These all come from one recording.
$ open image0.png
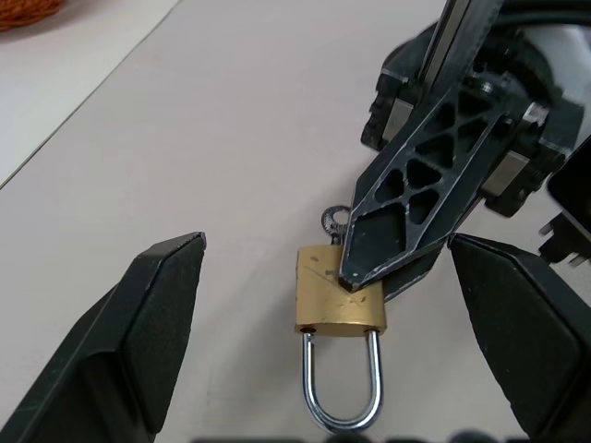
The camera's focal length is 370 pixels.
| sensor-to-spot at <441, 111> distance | 0.100 m |
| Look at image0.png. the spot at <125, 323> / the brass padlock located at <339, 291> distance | 0.050 m |
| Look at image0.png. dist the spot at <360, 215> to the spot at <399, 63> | 0.052 m |
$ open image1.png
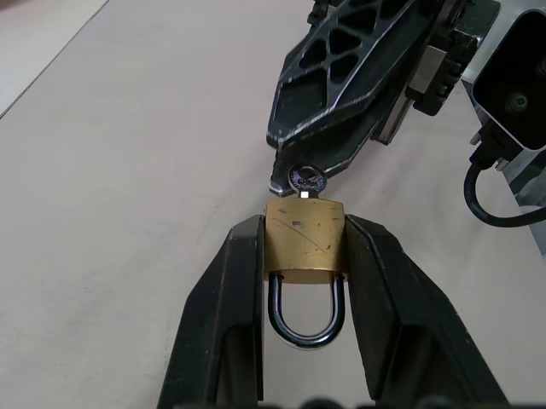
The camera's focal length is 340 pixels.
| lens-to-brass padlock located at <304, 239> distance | 0.090 m |
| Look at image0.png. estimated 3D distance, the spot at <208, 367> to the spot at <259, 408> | 0.031 m |
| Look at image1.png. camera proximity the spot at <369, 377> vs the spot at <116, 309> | the spot at <369, 377> |
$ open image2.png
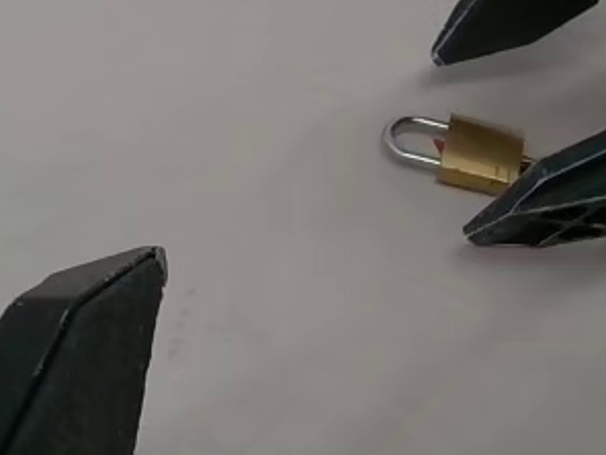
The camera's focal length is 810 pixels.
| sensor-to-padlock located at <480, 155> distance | 0.224 m |
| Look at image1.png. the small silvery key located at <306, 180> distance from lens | 0.102 m |
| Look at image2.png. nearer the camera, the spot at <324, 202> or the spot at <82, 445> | the spot at <82, 445> |
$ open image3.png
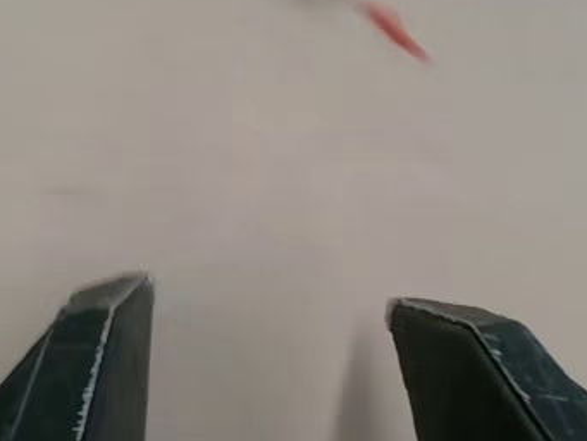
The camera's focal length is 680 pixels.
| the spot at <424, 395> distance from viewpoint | 0.092 m |
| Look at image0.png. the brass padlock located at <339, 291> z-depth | 0.091 m |
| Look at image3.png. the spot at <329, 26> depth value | 0.157 m |
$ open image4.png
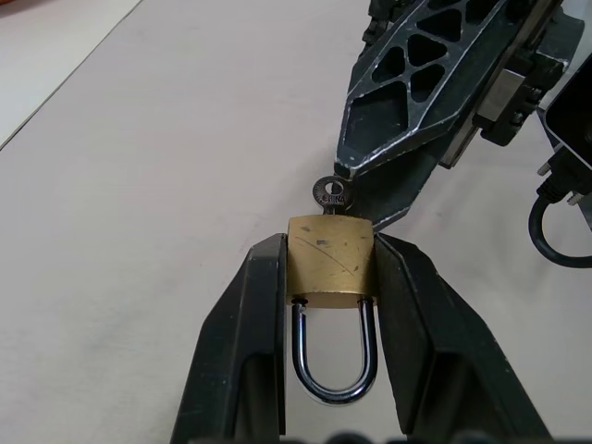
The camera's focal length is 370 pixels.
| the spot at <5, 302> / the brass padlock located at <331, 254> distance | 0.174 m |
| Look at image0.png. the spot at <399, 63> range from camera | 0.109 m |
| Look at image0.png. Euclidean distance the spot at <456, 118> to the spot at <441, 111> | 0.005 m |
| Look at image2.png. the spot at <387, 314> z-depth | 0.195 m |
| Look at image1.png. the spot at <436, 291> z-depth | 0.065 m |
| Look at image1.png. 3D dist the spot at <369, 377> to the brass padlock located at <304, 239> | 0.036 m |
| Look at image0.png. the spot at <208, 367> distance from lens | 0.171 m |
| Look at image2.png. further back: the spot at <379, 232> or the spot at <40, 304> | the spot at <379, 232> |
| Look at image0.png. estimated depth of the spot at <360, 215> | 0.092 m |
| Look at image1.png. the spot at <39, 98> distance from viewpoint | 0.268 m |
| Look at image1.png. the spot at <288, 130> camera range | 0.090 m |
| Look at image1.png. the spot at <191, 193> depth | 0.218 m |
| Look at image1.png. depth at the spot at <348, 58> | 0.091 m |
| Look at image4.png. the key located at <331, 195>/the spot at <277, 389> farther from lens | the key located at <331, 195> |
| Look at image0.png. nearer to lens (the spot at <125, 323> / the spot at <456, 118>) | the spot at <125, 323> |
